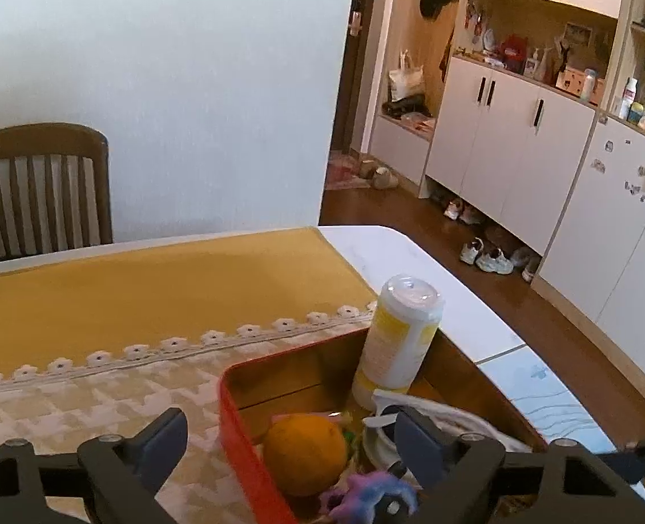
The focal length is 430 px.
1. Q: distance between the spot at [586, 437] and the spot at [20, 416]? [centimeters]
Best guess: 50.8 cm.
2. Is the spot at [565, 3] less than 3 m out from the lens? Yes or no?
Yes.
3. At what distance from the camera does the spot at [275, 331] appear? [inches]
15.4 in, roughly.
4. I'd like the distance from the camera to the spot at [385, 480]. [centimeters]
That's 21.8 cm.
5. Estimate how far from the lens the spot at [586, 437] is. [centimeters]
About 33.4 cm.
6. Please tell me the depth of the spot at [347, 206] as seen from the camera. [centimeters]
I'd estimate 249.7 cm.
